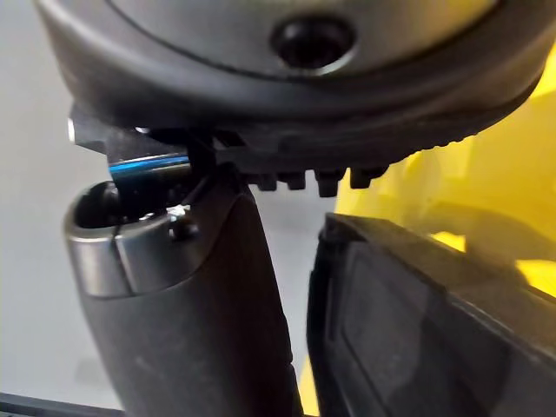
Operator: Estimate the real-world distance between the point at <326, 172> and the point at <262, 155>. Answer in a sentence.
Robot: The actual distance between the point at <326, 172> and the point at <262, 155> is close to 3.2cm.
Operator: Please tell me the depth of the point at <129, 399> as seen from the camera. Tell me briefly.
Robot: The point at <129, 399> lies at roughly 6.1cm from the camera.
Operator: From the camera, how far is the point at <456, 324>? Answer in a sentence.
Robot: The distance from the camera to the point at <456, 324> is 6.1cm.
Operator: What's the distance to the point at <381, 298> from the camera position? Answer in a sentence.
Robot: Relative to the camera, the point at <381, 298> sits at a depth of 8.4cm.
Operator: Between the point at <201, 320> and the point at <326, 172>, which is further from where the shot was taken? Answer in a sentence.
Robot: Of the point at <326, 172> and the point at <201, 320>, the one sitting further away is the point at <326, 172>.
